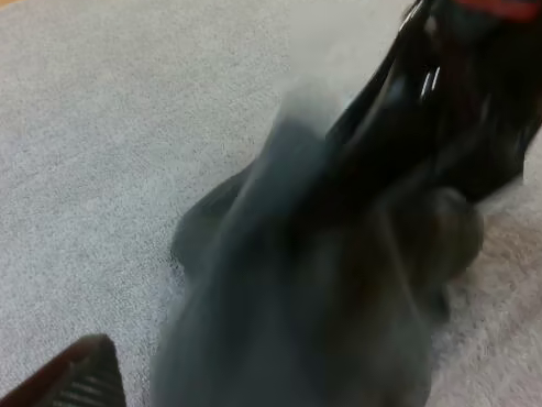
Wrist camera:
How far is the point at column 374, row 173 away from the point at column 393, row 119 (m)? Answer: Just about 0.022 m.
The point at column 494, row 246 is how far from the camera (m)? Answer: 0.481 m or so.
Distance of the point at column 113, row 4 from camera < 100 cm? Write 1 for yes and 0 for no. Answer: 1
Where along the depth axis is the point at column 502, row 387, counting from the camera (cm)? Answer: Around 41.6 cm.
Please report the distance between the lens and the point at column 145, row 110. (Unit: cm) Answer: The point at column 145, row 110 sits about 53.8 cm away.
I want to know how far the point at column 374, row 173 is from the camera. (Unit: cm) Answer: That's 24.9 cm.
